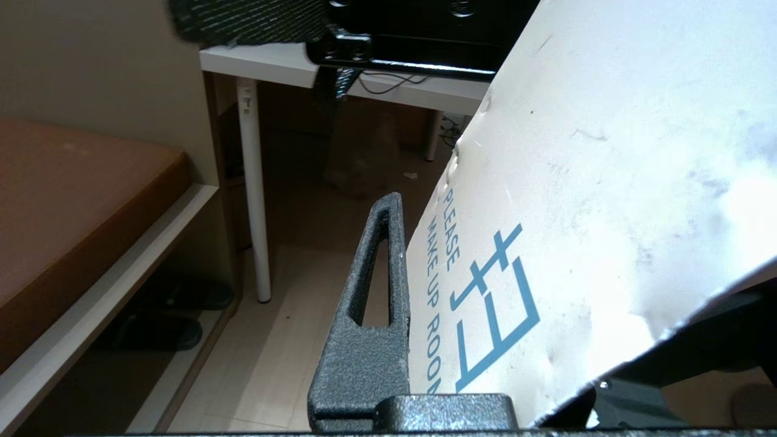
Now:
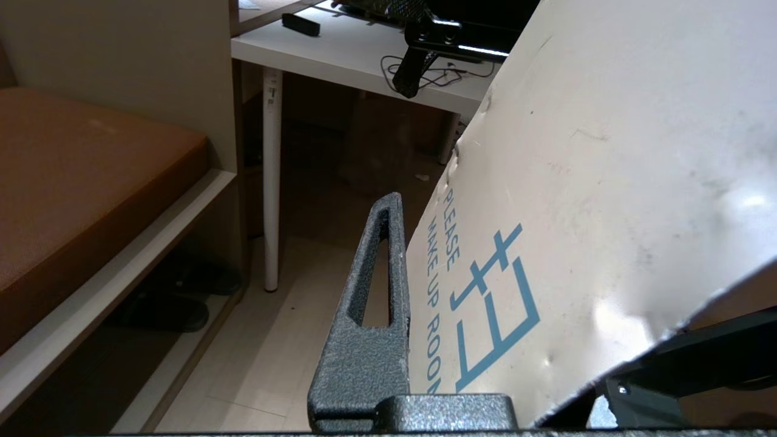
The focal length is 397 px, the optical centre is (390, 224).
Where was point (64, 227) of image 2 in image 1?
[40, 256]
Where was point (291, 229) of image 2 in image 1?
[280, 238]
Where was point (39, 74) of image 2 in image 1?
[7, 101]
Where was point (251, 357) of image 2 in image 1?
[249, 370]
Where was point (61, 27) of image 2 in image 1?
[25, 51]
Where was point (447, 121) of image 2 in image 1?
[431, 118]
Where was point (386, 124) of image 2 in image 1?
[369, 124]
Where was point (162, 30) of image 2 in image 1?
[130, 47]
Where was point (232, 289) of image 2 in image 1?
[224, 303]
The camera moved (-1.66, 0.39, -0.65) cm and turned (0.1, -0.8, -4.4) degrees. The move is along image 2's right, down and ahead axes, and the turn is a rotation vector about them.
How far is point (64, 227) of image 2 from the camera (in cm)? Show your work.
Match in image 1: (40, 256)
Lens distortion: small
With the camera's turn undone = (40, 256) rotated by (-0.1, 0.8, 4.4) degrees = (48, 230)
Disparity in x = 48 - 64 = -16 px
Pixels from centre = 48 - 390 = -342 px
Depth = (focal length * move right - pixels from centre * move ahead) / disparity = (397 * (-1.66) - (-342) * (-0.65)) / (-16) = (-659.02 - 222.3) / (-16) = -881.32 / (-16) = 55.1 cm
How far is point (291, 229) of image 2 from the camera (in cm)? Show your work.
Match in image 1: (280, 238)
Lens distortion: small
With the camera's turn undone = (280, 238) rotated by (-0.1, 0.8, 4.4) degrees = (285, 230)
Disparity in x = 285 - 291 = -6 px, too small to triangulate
Estimated depth ≈ 140.0 cm
